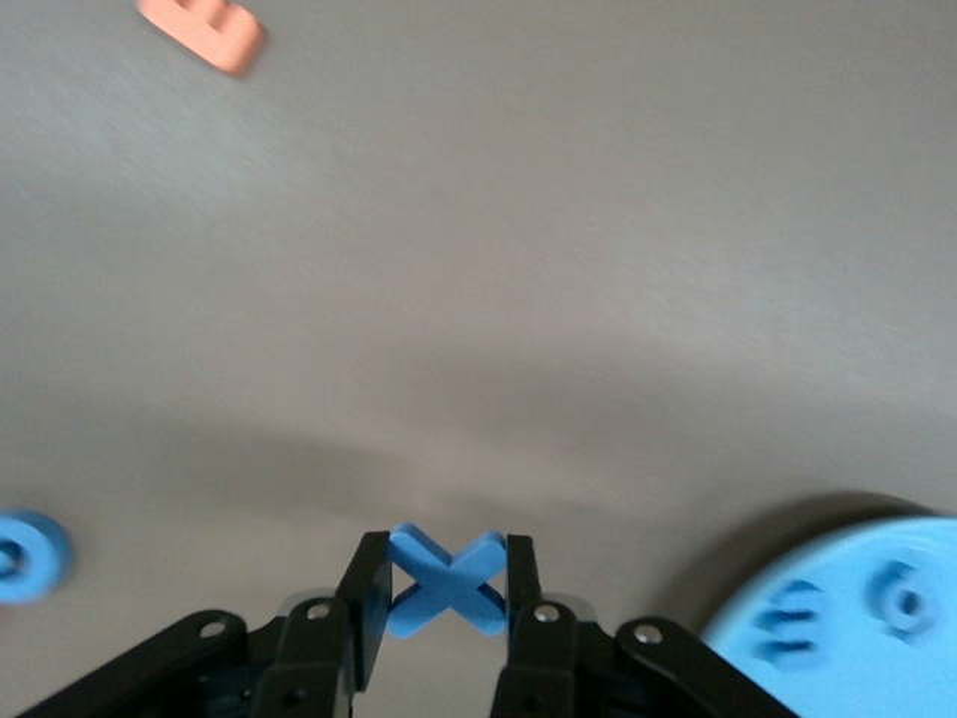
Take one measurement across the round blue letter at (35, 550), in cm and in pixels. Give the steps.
True span ≈ 3.0 cm
Opposite edges: (35, 513), (35, 599)
Span in the image = 599 - 513 = 86 px
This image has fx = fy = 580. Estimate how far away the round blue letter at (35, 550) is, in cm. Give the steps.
Distance from the camera = focal length × true span / span in the image = 580 × 3.0 / 86 = 20.2 cm
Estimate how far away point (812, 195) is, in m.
0.22
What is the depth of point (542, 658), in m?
0.10
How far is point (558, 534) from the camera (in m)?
0.23
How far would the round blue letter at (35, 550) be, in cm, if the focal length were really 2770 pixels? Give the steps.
Distance from the camera = focal length × true span / span in the image = 2770 × 3.0 / 86 = 96.6 cm
